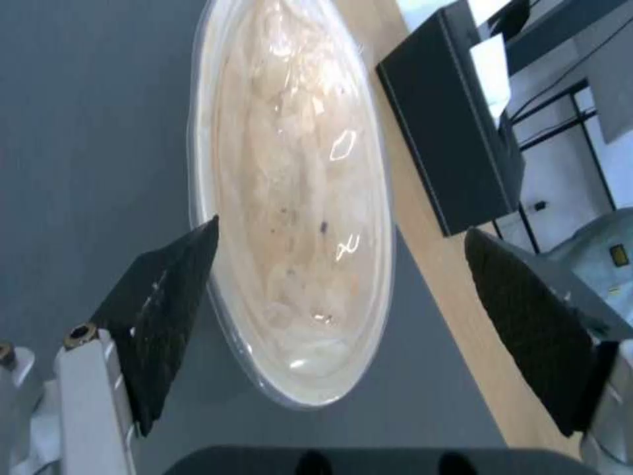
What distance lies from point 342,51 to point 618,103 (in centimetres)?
168.1

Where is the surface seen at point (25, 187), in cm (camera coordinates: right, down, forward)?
(-13.8, -1.7, 15.0)

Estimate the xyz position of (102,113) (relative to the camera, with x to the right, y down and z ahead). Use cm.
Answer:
(-12.1, -5.2, 17.9)

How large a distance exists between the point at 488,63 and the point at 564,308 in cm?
39.7

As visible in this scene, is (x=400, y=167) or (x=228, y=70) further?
(x=400, y=167)

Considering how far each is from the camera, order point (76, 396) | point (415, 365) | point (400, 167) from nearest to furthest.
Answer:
point (76, 396) < point (415, 365) < point (400, 167)

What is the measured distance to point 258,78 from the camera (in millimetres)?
212

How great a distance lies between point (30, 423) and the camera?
0.071 metres

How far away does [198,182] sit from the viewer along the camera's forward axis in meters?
0.146

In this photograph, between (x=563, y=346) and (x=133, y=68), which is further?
(x=133, y=68)

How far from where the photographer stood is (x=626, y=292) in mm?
909

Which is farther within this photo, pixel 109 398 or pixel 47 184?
pixel 47 184

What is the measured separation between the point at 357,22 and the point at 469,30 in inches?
5.52

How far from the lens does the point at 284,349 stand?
16.9 cm

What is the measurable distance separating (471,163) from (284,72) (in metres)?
0.259

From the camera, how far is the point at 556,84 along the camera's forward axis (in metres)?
2.254

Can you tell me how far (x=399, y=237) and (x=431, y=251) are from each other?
0.070 meters

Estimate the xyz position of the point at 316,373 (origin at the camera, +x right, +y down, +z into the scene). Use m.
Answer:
(0.000, 0.055, 0.171)

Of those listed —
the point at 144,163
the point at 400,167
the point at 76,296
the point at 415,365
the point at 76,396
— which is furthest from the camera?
the point at 400,167

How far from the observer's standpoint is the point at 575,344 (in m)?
0.077

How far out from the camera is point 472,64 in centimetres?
37.5

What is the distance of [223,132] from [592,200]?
3160 mm

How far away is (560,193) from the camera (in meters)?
2.546
